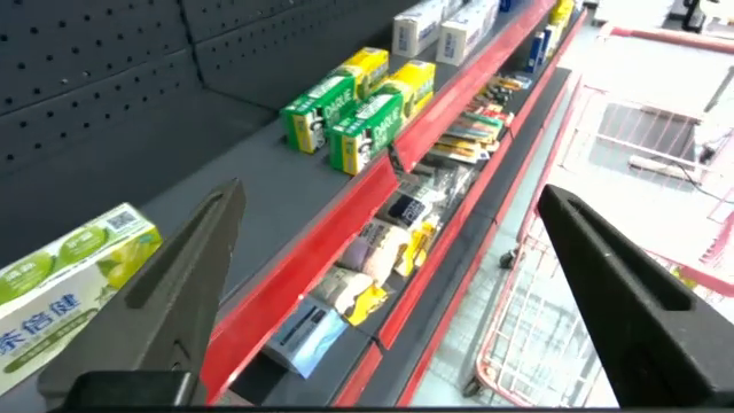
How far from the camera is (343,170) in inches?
14.39

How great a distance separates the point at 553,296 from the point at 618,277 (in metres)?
1.43

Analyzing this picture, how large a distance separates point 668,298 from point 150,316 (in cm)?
11.0

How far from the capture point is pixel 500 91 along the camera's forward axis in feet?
4.58

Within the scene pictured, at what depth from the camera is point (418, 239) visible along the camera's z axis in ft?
2.63

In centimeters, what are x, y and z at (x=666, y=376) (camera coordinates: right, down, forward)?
(5.9, 3.2, 7.3)

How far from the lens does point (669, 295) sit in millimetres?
82

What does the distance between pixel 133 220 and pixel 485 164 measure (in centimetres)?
99.4

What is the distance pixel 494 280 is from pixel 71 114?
1.31 metres

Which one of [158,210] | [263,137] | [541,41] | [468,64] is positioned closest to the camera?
[158,210]

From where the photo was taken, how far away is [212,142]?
0.42 m

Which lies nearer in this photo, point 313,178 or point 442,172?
point 313,178

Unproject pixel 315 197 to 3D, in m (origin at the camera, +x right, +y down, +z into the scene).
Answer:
(-0.045, -0.012, 0.339)

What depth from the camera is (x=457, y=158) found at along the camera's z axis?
1074 millimetres

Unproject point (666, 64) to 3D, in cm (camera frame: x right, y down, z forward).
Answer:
(229.0, -111.7, 284.1)

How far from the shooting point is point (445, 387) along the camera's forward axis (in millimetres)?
1112

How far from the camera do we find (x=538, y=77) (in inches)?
57.93

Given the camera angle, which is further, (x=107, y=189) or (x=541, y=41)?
(x=541, y=41)

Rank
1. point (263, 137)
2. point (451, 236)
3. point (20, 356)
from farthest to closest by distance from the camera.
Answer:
1. point (451, 236)
2. point (263, 137)
3. point (20, 356)

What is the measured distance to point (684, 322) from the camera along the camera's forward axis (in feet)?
0.25

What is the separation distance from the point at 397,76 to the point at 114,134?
1.111ft

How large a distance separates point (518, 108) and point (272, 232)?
1225mm

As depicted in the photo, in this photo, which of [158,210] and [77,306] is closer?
[77,306]
